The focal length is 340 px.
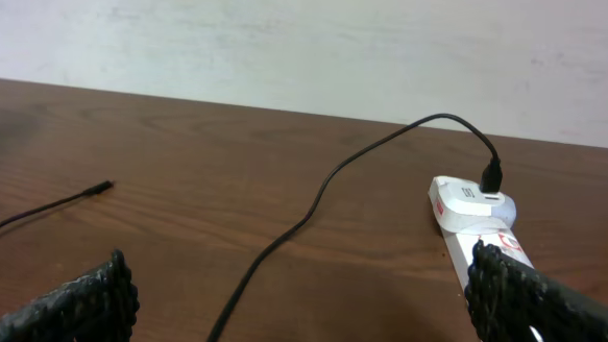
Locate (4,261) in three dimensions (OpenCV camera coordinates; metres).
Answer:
(-0.267, 0.080, 0.293)

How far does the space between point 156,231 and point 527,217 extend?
1.360 ft

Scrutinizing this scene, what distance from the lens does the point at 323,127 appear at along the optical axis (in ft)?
1.877

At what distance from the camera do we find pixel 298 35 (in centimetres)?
54.6

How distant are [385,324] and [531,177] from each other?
347 millimetres

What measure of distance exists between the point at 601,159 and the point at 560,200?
0.621 feet

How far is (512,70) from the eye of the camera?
0.540 metres

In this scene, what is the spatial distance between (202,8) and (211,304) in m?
0.469

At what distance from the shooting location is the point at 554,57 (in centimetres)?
52.5

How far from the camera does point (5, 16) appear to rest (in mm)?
593

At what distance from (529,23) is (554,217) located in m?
0.295

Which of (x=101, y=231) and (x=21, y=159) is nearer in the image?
(x=101, y=231)

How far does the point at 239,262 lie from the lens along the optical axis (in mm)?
314

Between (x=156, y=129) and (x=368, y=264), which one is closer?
(x=368, y=264)

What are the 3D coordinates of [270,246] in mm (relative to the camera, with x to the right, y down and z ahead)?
(-33, 74, 332)

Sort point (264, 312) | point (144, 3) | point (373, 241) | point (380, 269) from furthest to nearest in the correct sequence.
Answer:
point (144, 3) → point (373, 241) → point (380, 269) → point (264, 312)

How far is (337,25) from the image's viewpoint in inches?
20.97

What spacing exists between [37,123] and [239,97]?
0.322 m

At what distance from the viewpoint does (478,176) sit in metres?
0.472

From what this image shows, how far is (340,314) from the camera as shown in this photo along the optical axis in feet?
0.905

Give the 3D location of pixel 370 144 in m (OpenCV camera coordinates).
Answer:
(0.104, -0.042, 0.532)

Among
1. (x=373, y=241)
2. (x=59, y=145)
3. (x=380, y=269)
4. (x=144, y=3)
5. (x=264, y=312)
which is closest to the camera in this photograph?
(x=264, y=312)
